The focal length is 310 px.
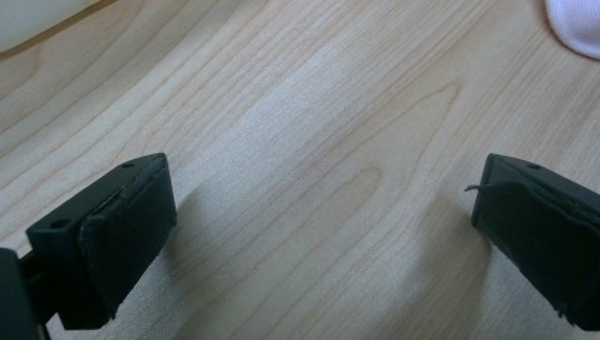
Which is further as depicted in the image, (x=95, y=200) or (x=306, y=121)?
(x=306, y=121)

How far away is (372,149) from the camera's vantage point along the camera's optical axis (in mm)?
105

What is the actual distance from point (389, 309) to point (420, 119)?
0.064 metres

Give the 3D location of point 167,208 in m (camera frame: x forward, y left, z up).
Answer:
(0.085, 0.037, -0.011)

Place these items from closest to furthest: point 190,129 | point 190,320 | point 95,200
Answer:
1. point 95,200
2. point 190,320
3. point 190,129

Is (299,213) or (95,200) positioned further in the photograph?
(299,213)

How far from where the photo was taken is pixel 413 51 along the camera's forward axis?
122 mm

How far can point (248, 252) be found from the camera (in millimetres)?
92

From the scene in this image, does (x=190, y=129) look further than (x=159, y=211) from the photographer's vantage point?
Yes

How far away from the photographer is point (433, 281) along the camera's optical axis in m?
0.089

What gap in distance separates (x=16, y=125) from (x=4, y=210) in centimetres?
3.2

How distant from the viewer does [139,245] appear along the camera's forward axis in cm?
7.0

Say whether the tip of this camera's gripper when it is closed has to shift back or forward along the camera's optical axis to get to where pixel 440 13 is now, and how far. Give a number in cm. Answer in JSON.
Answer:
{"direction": "forward", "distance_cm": 1.8}

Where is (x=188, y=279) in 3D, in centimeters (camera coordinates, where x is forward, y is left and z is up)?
(8.8, 3.2, -3.2)

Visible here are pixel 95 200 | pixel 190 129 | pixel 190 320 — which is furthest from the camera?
pixel 190 129

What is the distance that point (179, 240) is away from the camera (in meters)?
0.093

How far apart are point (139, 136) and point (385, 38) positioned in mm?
101

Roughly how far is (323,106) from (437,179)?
0.046 meters

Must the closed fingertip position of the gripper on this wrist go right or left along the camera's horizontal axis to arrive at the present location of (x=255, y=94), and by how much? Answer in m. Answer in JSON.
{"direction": "left", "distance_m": 0.026}

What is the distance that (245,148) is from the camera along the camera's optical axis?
10.5 cm

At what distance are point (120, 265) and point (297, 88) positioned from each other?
80 mm

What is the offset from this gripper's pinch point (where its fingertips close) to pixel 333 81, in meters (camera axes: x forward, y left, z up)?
(0.004, -0.003, 0.035)

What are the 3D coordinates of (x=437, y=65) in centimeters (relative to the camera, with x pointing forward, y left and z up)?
(11.9, -5.4, 4.1)

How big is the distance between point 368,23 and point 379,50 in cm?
1.5

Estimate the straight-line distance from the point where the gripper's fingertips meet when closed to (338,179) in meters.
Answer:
0.011

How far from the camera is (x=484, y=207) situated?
8.1 centimetres

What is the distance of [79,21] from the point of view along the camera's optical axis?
0.127 meters
